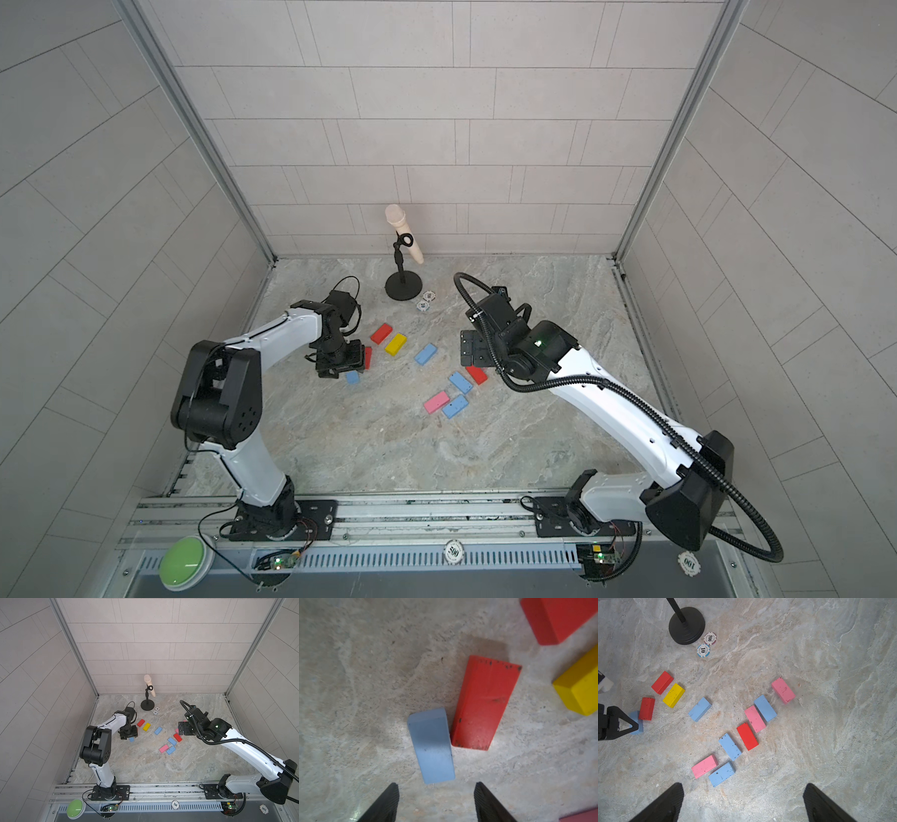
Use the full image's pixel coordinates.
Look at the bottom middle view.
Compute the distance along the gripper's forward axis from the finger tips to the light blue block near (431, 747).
0.4 in
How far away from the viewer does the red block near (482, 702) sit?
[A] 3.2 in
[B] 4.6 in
A
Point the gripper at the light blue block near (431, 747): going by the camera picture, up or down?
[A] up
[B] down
A
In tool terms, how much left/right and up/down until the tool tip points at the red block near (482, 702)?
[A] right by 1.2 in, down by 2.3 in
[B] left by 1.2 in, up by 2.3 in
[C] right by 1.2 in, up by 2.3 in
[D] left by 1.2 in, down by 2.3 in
C
